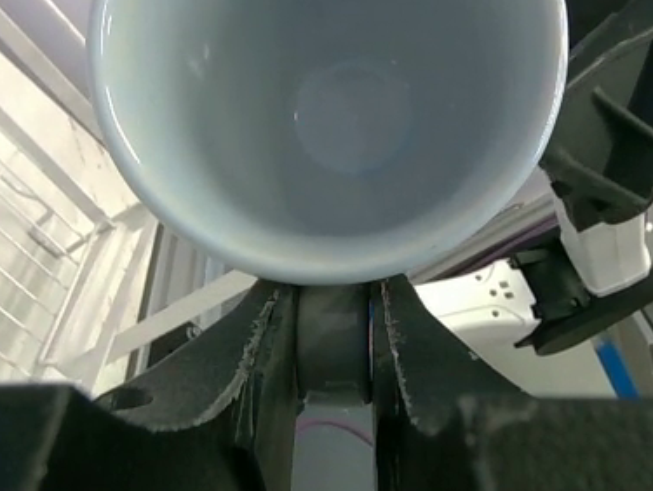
### Depth of the point at (276, 187) from the viewer?
Roughly 152 millimeters.

### Measure the point at (401, 237) to the point at (218, 77), straight line.
Roughly 58 millimeters.

### What is the depth value of the point at (488, 2)?
Roughly 127 millimeters.

### Range to the point at (455, 385)?
Roughly 81 millimeters.

### Which of the point at (178, 277) or the point at (373, 30) is the shorter distance from the camera?
The point at (373, 30).

### please estimate depth for the point at (218, 77)
Roughly 146 millimeters.

